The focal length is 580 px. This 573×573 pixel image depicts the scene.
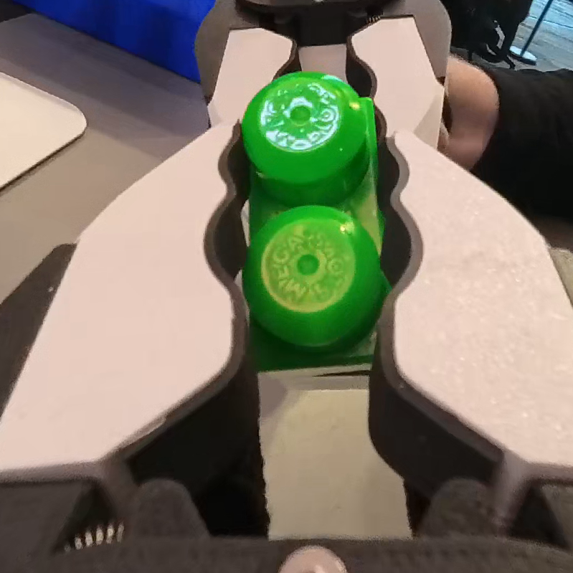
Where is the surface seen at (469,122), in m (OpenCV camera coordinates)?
(0.132, -0.120, 0.394)

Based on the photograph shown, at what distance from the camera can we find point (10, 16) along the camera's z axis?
18.21 inches

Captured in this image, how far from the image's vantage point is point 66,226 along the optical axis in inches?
12.58

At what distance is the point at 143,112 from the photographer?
1.382ft

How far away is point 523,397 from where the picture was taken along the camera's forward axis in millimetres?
71

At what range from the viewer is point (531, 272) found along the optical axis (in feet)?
0.283

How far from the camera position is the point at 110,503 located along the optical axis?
0.069 metres

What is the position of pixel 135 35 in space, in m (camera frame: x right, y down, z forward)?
(-0.128, -0.215, 0.464)

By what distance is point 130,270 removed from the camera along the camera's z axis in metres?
0.090

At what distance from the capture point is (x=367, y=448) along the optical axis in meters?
0.281

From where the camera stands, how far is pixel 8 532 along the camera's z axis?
0.063 metres
